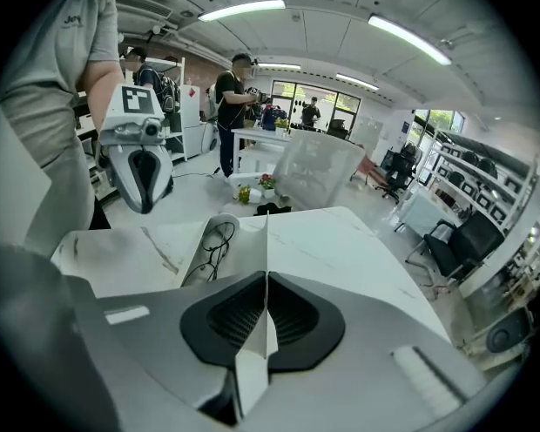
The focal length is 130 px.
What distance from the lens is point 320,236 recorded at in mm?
232

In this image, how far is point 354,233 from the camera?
0.246m

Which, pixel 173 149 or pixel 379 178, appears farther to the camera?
pixel 379 178

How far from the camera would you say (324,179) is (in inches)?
22.86

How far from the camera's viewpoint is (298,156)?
27.61 inches

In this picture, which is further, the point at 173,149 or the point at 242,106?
the point at 173,149

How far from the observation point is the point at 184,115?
71.89 inches

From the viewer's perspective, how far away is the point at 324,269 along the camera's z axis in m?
0.184

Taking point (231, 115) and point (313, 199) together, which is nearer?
point (313, 199)

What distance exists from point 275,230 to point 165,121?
3.056 meters

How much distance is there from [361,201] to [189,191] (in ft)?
9.642

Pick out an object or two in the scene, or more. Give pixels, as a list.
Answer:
- glasses [211, 242]
- lid [265, 242]

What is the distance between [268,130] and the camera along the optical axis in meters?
1.388

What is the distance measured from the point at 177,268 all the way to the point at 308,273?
182 mm

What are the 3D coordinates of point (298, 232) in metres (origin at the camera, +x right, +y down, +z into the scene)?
(0.051, 0.031, 0.232)

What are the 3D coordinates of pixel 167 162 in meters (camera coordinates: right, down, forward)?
(-0.161, -0.082, 0.163)

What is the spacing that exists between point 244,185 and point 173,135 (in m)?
2.277

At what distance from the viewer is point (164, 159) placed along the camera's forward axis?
15.7 centimetres
